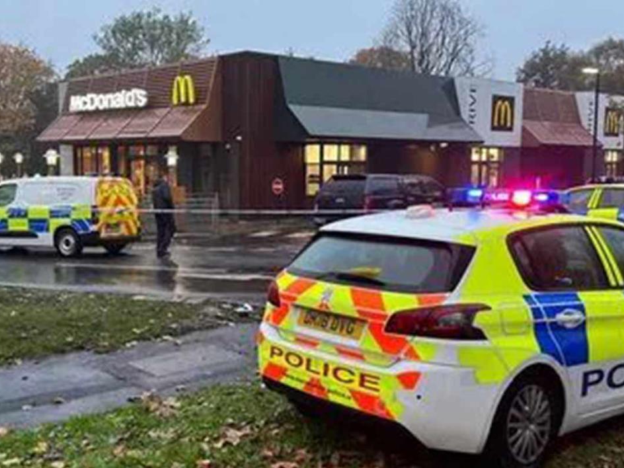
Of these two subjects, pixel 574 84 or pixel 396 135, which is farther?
pixel 574 84

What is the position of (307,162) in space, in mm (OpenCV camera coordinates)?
(-183, -2638, 30671)

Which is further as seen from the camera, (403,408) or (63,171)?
(63,171)

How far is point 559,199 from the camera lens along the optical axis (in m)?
13.9

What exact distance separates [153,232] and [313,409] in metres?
20.6

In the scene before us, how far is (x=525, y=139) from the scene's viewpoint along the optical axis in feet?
129

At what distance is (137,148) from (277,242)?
40.7ft

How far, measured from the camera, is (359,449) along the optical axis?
5040 millimetres

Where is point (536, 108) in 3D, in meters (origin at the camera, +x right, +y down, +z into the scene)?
(10.98, -6.16, 40.85)

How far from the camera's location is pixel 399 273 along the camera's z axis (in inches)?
187

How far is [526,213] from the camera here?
5610mm

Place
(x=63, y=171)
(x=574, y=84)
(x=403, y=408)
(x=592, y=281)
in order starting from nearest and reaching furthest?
1. (x=403, y=408)
2. (x=592, y=281)
3. (x=63, y=171)
4. (x=574, y=84)

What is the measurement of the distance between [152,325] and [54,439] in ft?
11.5

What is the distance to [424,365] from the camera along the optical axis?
4396mm

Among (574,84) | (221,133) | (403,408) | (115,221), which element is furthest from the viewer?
(574,84)

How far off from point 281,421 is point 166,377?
6.13ft

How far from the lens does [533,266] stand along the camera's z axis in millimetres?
4953

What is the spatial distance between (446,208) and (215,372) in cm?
258

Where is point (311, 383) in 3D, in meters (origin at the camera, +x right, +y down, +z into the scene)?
(0.00, 0.88, 4.88)

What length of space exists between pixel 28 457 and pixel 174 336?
3618mm

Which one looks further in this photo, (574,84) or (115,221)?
(574,84)

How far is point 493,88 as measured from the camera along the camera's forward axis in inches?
1475

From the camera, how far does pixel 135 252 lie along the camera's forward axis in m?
19.4
